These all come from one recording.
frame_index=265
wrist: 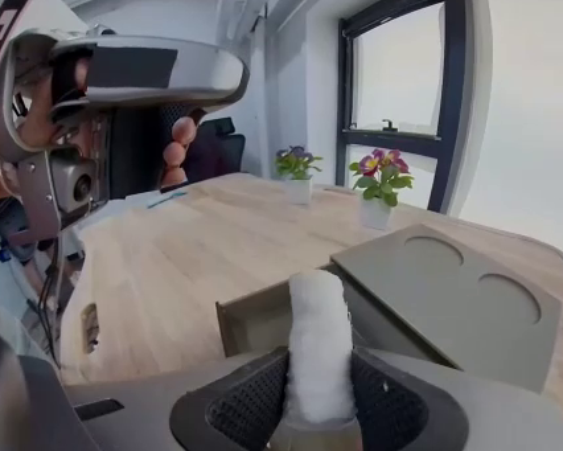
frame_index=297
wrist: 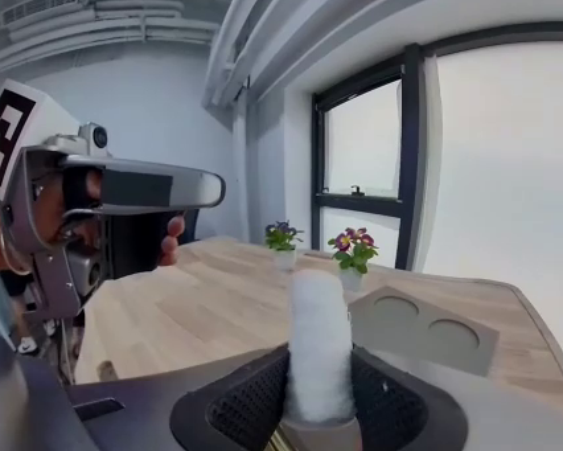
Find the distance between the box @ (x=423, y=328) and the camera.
225 mm
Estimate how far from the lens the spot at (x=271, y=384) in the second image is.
75 mm
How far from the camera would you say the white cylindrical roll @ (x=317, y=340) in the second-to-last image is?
93 mm
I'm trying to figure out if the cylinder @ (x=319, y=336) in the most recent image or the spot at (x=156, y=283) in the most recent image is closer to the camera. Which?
the cylinder @ (x=319, y=336) in the most recent image
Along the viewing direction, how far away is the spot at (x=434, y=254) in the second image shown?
846 mm
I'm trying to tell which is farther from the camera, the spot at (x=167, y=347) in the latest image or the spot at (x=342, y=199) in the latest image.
the spot at (x=342, y=199) in the latest image
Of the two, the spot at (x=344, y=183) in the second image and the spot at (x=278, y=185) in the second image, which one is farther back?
the spot at (x=278, y=185) in the second image
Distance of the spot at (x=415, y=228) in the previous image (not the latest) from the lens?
261 mm
